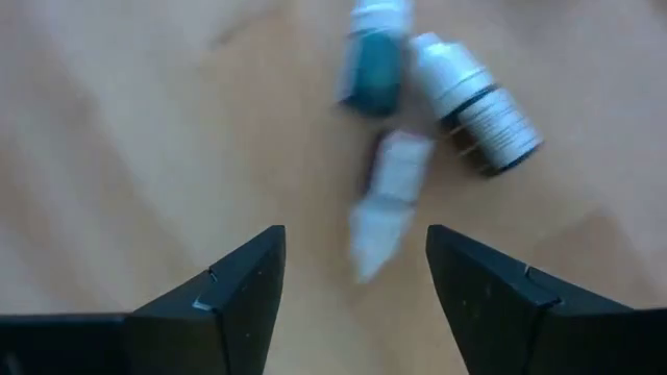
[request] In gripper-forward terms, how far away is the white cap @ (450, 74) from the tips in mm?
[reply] approx. 11 millimetres
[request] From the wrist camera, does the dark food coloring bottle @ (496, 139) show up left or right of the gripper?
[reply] right
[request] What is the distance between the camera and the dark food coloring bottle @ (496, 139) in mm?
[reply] approx. 99 millimetres
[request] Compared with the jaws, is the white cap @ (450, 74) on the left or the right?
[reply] right
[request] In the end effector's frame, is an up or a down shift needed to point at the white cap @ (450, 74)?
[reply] up
